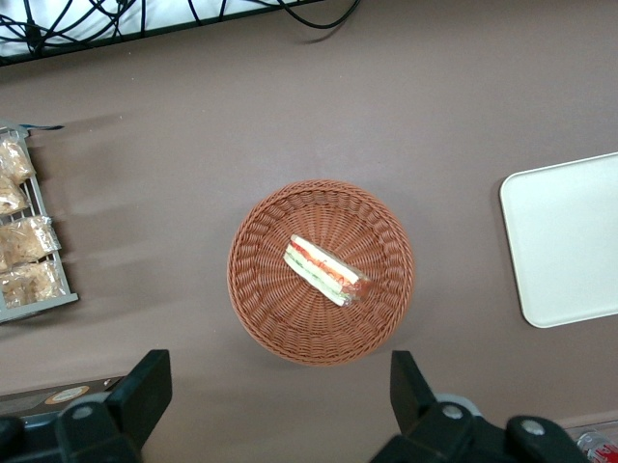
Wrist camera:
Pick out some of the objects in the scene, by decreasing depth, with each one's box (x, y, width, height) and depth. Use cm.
1. brown wicker basket: [228, 180, 186, 186], 63.4 cm
2. white tray: [500, 153, 118, 175], 62.7 cm
3. plastic-wrapped bread: [11, 260, 56, 42], 62.6 cm
4. plastic-wrapped bread: [0, 137, 35, 48], 62.5 cm
5. plastic-wrapped bread: [0, 216, 60, 49], 62.4 cm
6. plastic-wrapped bread: [0, 176, 29, 39], 62.2 cm
7. wrapped sandwich: [0, 260, 67, 49], 61.6 cm
8. plastic-wrapped bread: [284, 234, 87, 72], 52.2 cm

